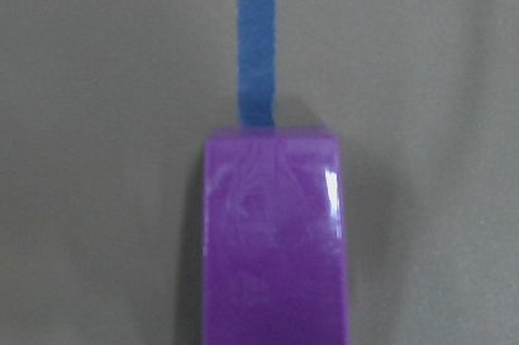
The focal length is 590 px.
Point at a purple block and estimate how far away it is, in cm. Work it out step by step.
Position in the image: (276, 302)
Opposite edges: (204, 264), (344, 264)
Apparent span = 344 − 204 = 140 px
Physical span ≈ 3.1 cm
Depth = focal length × physical span ÷ apparent span = 590 × 3.1 ÷ 140 = 13.1 cm
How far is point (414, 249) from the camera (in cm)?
15.7
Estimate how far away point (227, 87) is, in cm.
15.7
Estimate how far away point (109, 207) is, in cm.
16.1
